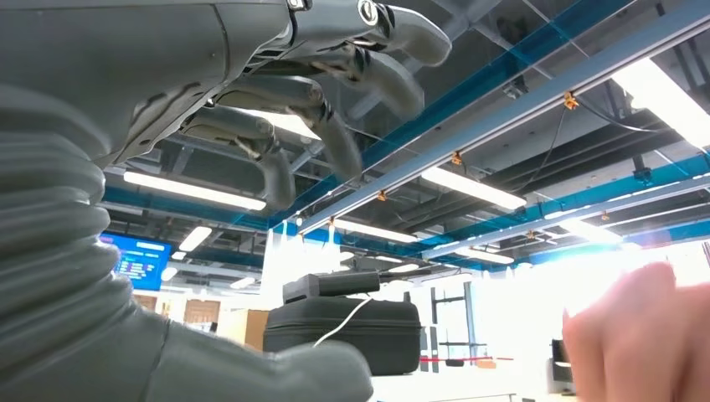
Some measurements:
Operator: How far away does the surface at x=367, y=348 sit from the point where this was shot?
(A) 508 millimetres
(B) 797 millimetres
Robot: A
